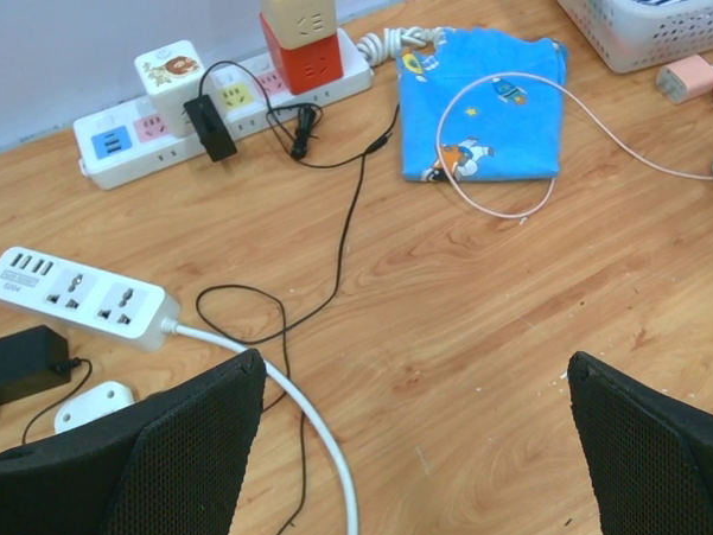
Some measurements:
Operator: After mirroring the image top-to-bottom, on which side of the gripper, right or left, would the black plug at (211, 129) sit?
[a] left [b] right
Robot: a
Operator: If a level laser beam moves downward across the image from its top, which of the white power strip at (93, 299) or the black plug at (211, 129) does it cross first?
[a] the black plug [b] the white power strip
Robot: a
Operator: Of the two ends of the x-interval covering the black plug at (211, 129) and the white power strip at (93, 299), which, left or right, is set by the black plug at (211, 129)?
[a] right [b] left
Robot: a
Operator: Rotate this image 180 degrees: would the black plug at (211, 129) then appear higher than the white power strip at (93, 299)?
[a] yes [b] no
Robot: b
